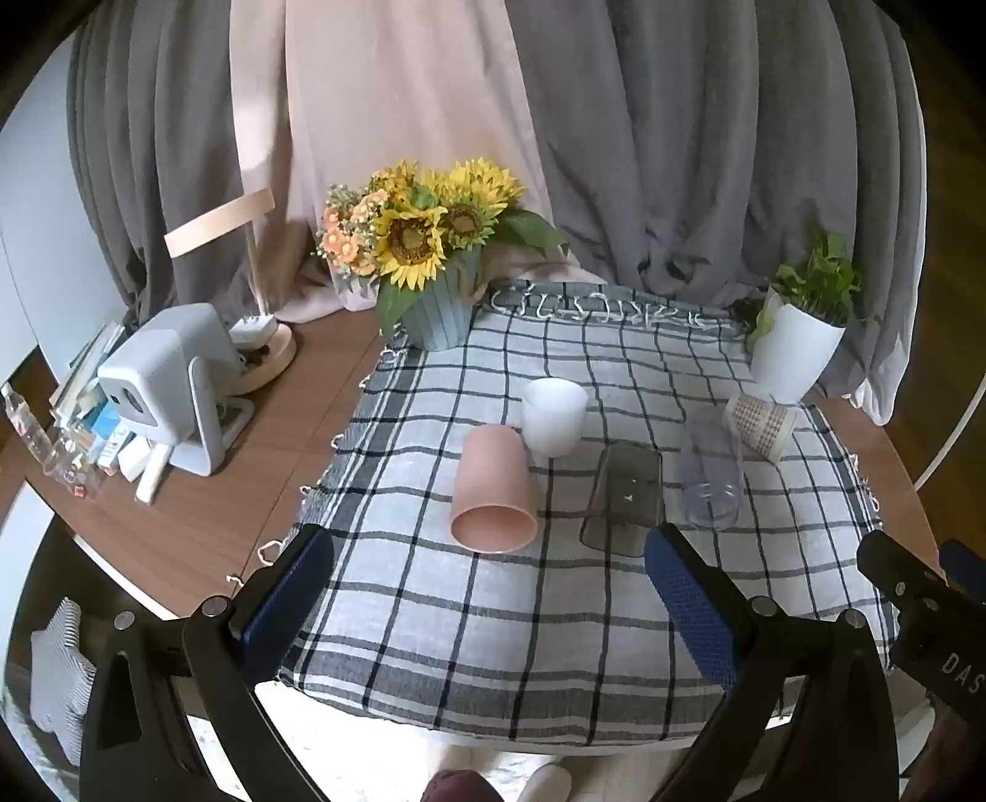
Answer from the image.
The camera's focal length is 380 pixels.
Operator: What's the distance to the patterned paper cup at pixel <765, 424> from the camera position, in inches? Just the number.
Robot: 14.4
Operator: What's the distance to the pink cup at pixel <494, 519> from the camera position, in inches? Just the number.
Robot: 13.1
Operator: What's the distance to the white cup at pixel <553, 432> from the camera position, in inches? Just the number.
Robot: 14.9
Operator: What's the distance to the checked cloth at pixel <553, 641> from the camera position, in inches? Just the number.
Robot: 10.6
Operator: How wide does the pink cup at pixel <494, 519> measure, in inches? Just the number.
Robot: 2.6
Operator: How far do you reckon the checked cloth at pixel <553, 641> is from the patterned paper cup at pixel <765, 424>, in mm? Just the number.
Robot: 342
